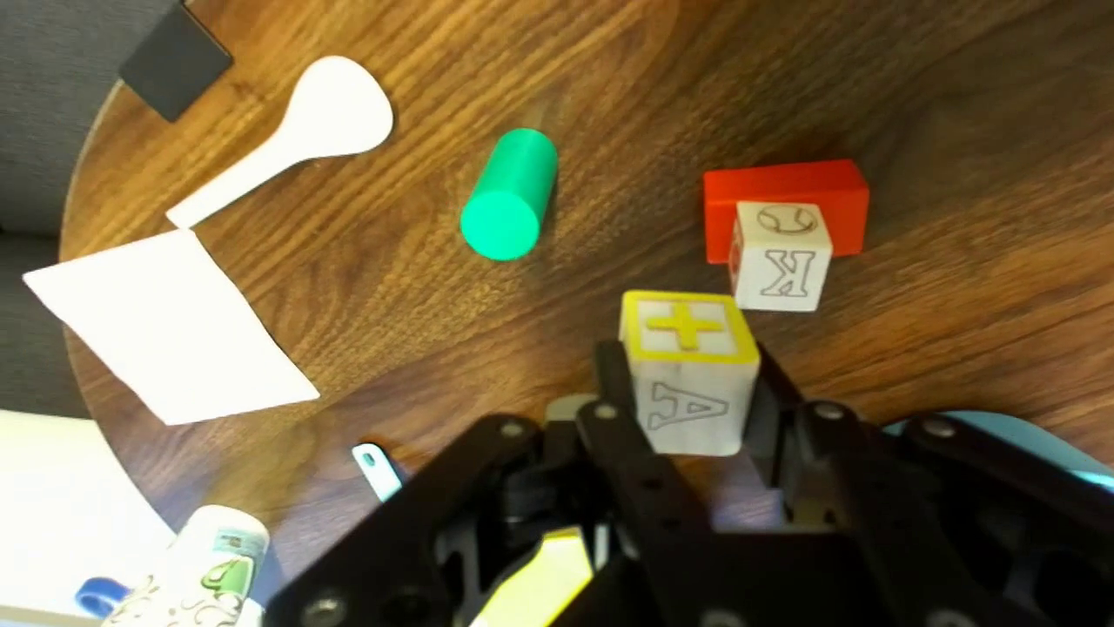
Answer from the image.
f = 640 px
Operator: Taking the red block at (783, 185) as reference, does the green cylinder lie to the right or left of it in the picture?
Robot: left
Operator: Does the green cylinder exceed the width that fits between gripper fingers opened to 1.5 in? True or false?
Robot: False.
